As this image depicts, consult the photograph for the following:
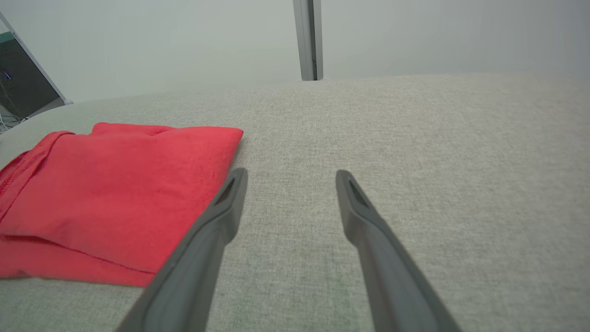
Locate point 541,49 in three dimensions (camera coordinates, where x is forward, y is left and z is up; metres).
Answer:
(0.484, -0.570, 0.263)

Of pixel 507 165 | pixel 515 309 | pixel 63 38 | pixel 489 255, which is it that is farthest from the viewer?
pixel 63 38

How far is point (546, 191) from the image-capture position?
0.153 m

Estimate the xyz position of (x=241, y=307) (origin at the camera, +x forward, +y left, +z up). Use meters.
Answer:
(0.127, 0.030, -0.082)

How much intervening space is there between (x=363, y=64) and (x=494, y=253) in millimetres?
573

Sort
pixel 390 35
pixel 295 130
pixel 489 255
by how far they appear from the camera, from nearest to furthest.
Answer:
pixel 489 255 < pixel 295 130 < pixel 390 35

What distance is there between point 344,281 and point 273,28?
0.622m

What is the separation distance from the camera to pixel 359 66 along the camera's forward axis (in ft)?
1.991

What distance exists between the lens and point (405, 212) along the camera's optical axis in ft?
0.506

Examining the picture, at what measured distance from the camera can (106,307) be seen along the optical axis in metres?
0.136

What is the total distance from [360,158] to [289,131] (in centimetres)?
8.3

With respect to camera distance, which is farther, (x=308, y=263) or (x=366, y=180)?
(x=366, y=180)

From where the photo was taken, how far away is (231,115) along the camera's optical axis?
290mm

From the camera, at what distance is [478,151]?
7.45 inches

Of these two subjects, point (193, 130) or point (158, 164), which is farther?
point (193, 130)

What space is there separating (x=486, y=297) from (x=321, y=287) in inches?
3.43

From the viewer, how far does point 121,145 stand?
7.54 inches

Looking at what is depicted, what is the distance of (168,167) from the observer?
0.175 m

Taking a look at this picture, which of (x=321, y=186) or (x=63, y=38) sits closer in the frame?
(x=321, y=186)

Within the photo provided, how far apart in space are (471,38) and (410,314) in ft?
2.230

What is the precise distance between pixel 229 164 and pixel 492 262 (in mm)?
196

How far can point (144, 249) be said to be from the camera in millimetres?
143

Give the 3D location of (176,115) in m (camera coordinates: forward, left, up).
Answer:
(0.313, 0.164, 0.068)
